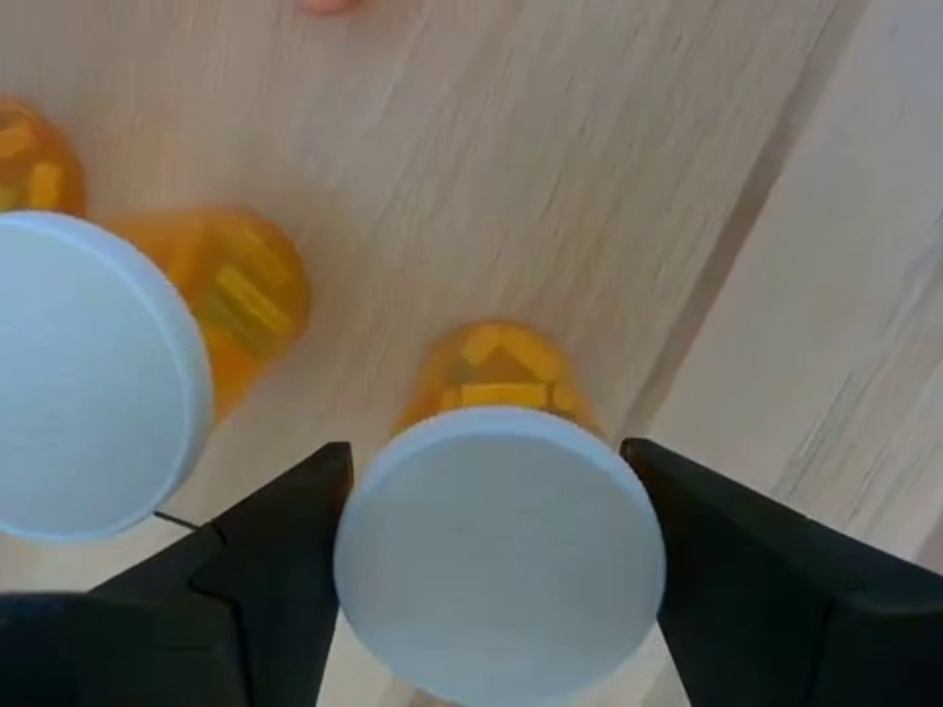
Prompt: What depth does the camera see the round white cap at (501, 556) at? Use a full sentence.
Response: The camera sees the round white cap at (501, 556) at a depth of 8.3 centimetres.

